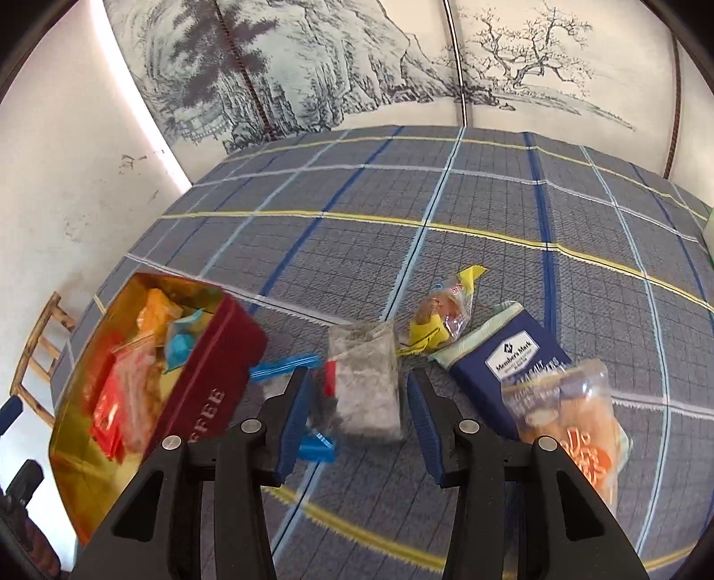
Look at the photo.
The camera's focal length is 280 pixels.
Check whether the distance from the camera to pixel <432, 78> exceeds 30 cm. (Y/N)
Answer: Y.
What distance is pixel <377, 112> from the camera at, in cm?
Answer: 50.3 cm.
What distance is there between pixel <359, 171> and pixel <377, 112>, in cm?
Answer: 32.6 cm.
